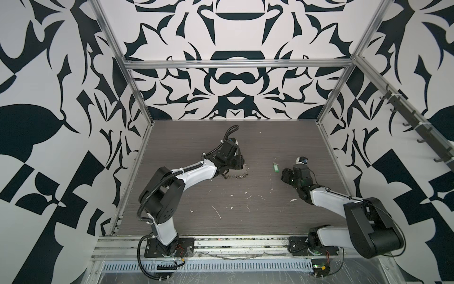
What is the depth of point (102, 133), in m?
0.816
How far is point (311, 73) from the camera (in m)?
1.031
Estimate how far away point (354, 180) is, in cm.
95.7
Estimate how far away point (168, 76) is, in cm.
103.3
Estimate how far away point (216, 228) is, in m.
0.809
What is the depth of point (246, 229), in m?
0.803
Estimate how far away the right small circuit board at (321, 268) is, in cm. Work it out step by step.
Edge pixels: (312, 268), (330, 268)
Real size ≈ 7.0 cm
Apparent size = 330 - 312 = 18 px
Focal length ≈ 180 px
Depth = focal length * real size / apparent size = 180 * 7.0 / 18 = 70.0 cm
